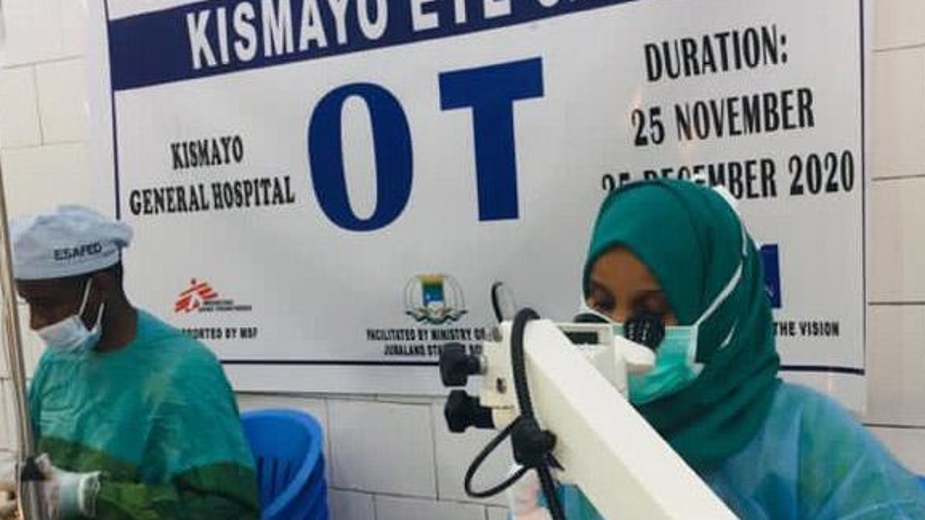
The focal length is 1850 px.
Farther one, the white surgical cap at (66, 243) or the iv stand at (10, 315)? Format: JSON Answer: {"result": "white surgical cap"}
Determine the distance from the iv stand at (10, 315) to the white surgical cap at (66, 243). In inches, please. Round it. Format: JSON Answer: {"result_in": 23}
